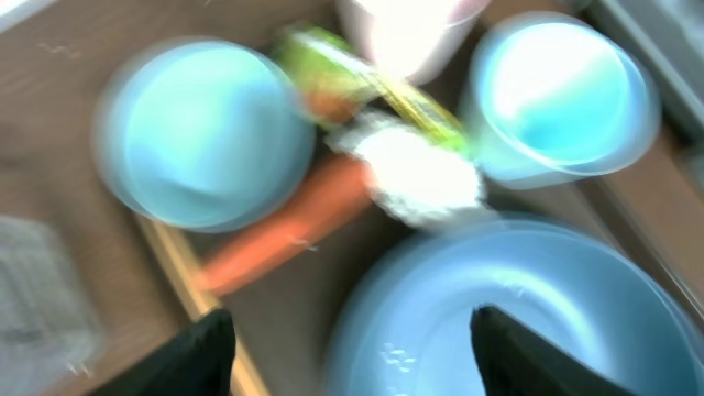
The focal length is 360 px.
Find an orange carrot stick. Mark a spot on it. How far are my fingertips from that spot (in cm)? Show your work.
Where the fingertips would meet: pixel (351, 325), depth ≈ 9.5 cm
Orange carrot stick: pixel (331, 198), depth ≈ 23.7 cm
Forward = object depth - fingertip depth = 23.7 - 9.5 = 14.2 cm
Right of the fingertips ≈ -1.4 cm
Down from the fingertips ≈ -3.4 cm
Total distance = √(forward² + right² + down²) = √(14.2² + (-1.4)² + (-3.4)²) = 14.7 cm
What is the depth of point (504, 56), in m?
0.18
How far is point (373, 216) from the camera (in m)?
0.25
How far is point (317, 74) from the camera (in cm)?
23.3
